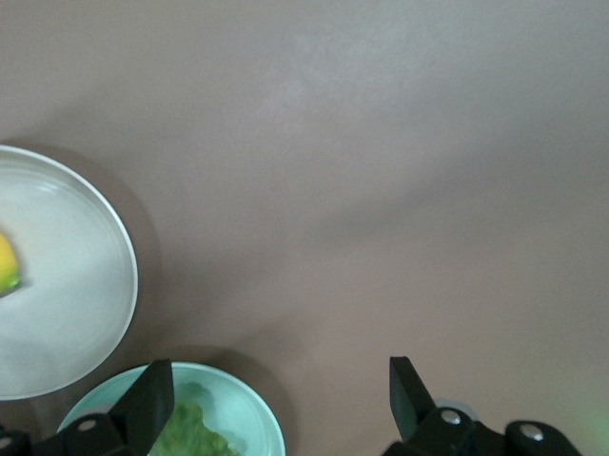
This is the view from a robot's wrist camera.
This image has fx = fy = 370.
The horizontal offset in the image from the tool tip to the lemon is 22.6 cm left.
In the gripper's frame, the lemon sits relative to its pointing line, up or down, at 1.3 cm up.
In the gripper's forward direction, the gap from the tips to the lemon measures 13.3 cm.
